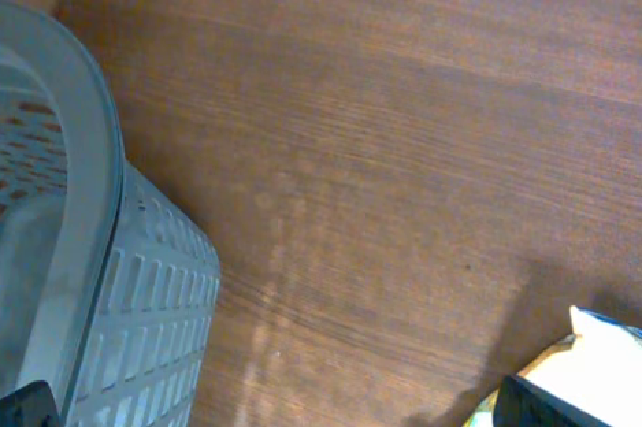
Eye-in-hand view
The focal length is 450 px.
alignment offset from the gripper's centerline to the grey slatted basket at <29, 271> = Left by 24.2cm, then down by 13.6cm
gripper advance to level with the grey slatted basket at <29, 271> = 30.1cm
